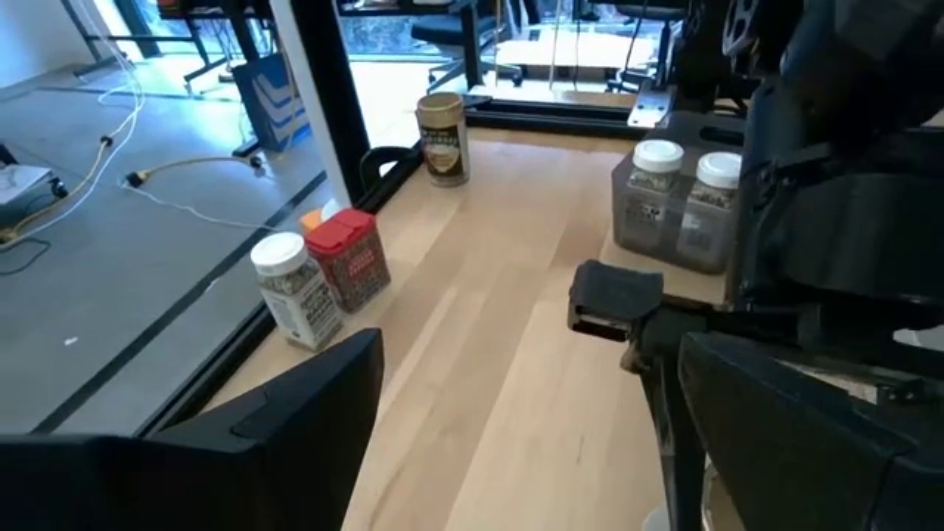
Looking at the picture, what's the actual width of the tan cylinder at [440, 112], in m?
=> 0.060
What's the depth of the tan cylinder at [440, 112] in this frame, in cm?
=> 59.0
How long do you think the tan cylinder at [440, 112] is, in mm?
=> 118
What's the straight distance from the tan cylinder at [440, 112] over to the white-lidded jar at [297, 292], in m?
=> 0.301
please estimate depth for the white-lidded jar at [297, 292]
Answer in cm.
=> 40.7
